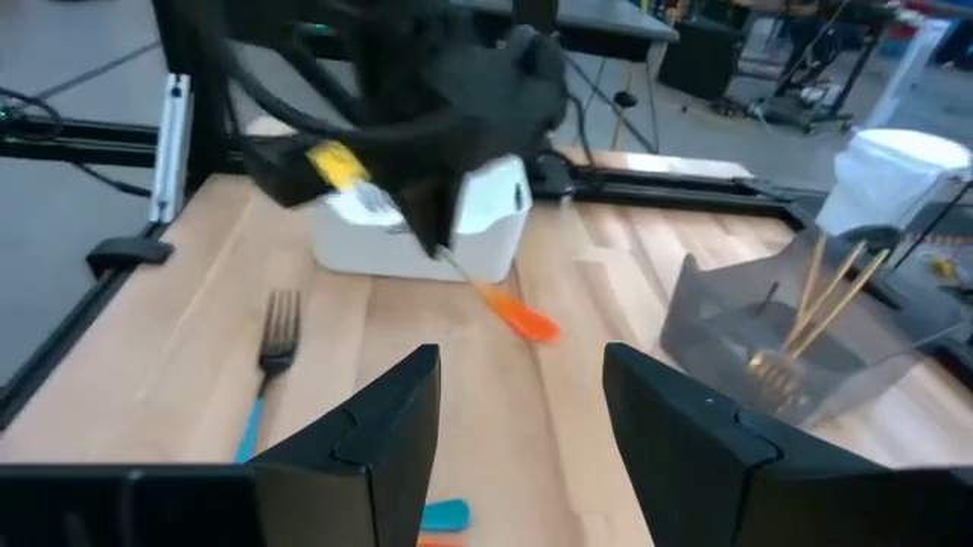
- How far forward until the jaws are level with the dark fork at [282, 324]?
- 24.5 cm
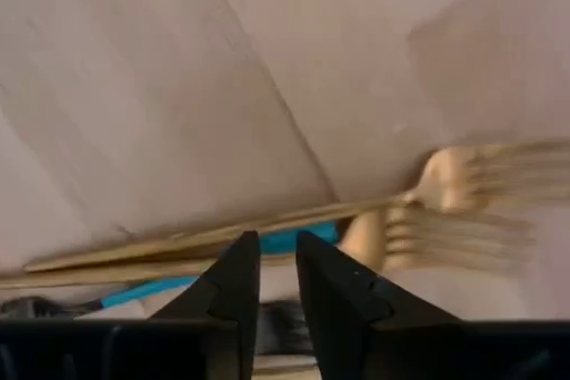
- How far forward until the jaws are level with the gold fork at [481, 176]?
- 2.6 cm
